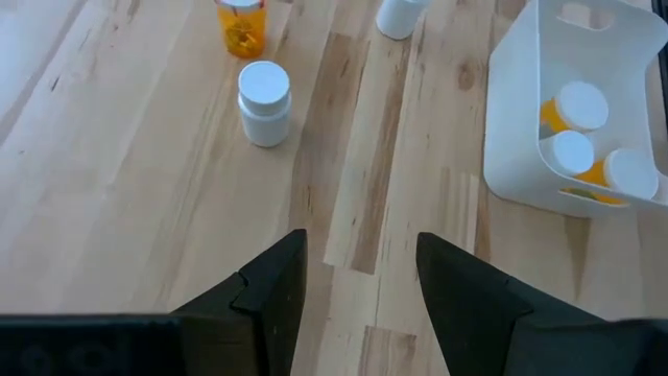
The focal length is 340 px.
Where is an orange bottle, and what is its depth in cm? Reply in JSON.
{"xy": [242, 42], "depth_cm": 30.5}
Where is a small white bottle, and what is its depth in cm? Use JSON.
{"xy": [265, 98], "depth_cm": 23.7}
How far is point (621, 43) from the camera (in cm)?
33.8
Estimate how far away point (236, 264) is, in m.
0.268
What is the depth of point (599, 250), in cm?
32.7
